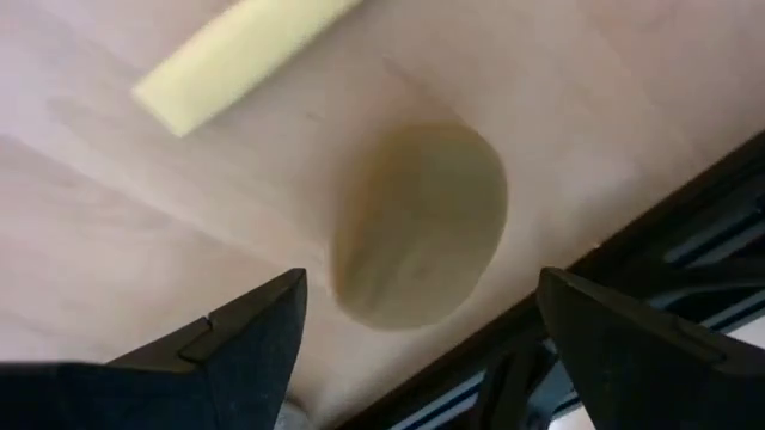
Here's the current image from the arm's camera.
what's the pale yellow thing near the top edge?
a flat, straight-sided stick or strip
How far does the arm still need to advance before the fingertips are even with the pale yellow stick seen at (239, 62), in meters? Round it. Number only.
0.02
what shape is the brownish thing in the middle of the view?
It's a rounded, roughly oval lump.
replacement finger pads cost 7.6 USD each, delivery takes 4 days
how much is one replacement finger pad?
One replacement finger pad costs 7.6 USD.
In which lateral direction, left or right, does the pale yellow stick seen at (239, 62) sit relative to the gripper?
left
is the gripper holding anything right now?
no, nothing
